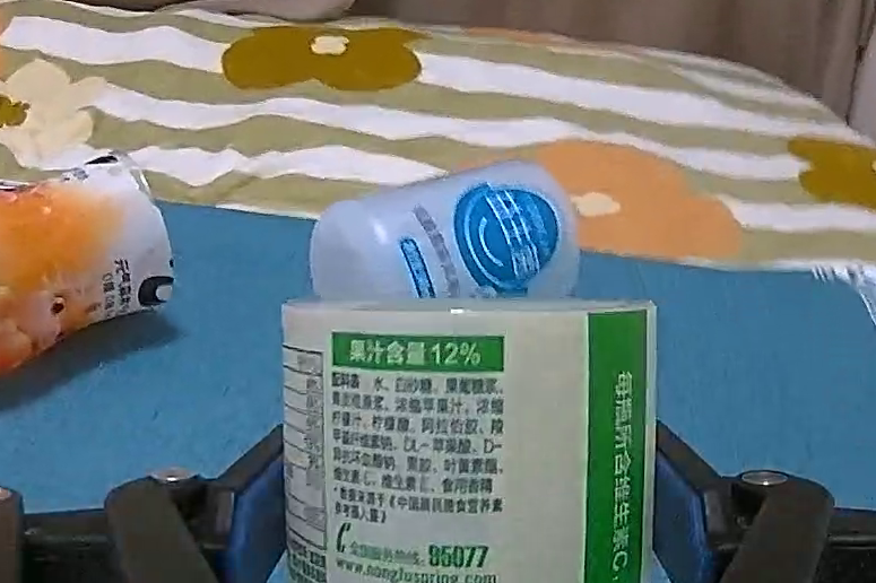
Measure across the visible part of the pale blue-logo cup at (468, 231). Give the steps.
Actual size ~ 8.6 cm
Opposite edges: (312, 234), (575, 229)
Apparent size = sqrt((575 - 312)**2 + (234 - 229)**2) = 263 px
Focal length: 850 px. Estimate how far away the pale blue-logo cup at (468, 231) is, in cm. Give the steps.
Depth = focal length * actual size / apparent size = 850 * 8.6 / 263 = 27.8 cm
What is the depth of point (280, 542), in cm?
12.1
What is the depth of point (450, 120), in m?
0.953
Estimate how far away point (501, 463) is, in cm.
10.3
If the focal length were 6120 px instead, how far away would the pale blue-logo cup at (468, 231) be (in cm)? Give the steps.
Depth = focal length * actual size / apparent size = 6120 * 8.6 / 263 = 200.1 cm
